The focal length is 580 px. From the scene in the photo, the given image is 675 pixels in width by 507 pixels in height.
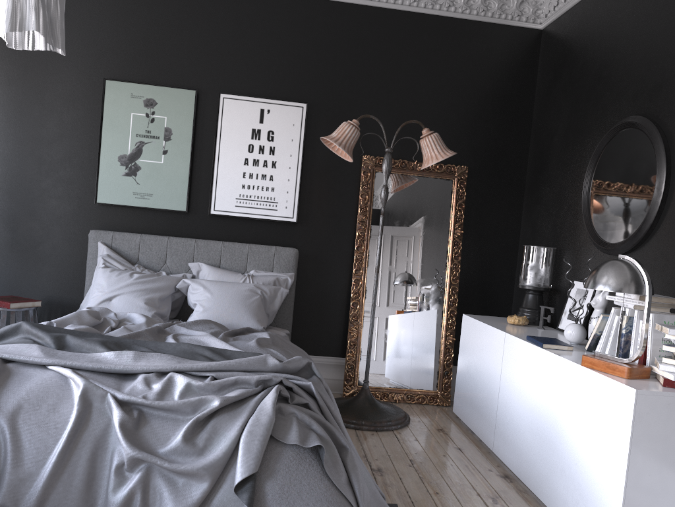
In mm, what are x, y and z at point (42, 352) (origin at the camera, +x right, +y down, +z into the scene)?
(-1467, 435, 2907)

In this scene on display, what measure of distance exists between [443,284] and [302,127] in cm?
191

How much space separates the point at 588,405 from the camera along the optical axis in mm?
2928

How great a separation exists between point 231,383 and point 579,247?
2.95 meters

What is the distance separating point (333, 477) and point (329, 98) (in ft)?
11.9

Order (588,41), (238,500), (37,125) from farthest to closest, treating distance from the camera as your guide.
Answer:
1. (37,125)
2. (588,41)
3. (238,500)

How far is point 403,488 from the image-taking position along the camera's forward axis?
3432 mm

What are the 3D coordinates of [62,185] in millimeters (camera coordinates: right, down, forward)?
(-2379, -687, 5064)

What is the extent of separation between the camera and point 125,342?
10.7 feet

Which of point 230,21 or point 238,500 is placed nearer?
point 238,500

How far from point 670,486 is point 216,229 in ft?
12.7

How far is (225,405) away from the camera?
263 cm

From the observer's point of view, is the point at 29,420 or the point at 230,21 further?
the point at 230,21

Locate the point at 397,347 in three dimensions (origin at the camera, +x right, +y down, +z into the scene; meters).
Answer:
(0.54, 0.74, 5.28)

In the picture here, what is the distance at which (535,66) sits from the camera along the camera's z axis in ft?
17.9

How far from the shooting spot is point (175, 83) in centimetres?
511

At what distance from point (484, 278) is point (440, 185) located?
98cm

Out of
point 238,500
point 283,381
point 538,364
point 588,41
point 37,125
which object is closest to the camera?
point 238,500

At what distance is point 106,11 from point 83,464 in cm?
406

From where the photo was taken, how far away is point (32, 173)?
16.5 feet

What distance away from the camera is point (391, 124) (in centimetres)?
533

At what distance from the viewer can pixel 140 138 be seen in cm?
506
